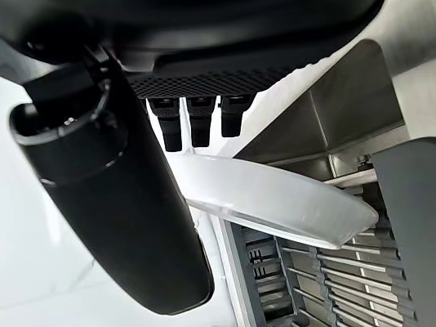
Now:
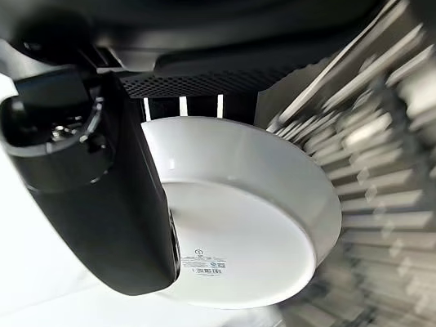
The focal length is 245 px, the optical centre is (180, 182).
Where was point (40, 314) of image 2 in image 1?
[32, 310]
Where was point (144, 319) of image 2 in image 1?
[132, 320]
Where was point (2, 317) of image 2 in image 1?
out of view
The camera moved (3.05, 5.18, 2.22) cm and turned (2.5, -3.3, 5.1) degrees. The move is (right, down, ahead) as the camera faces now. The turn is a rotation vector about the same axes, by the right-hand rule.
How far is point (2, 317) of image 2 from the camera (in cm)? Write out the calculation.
In image 1: out of view, so can't triangulate
Depth ≈ 50.3 cm
